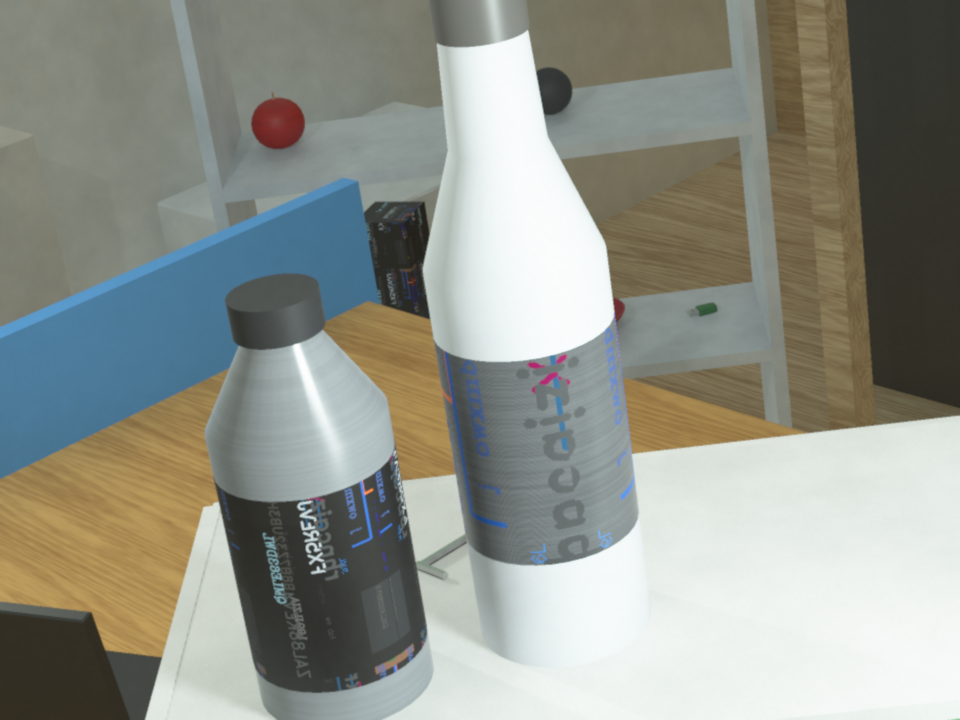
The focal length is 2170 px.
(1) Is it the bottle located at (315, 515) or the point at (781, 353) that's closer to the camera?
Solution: The bottle located at (315, 515) is nearer.
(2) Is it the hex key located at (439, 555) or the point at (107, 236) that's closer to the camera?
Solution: The hex key located at (439, 555) is nearer.
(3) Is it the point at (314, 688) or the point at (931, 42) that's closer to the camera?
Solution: The point at (314, 688) is nearer.
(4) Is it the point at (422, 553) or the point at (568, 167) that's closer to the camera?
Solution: The point at (422, 553) is nearer.
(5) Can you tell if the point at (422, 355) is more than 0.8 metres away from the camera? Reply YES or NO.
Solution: YES
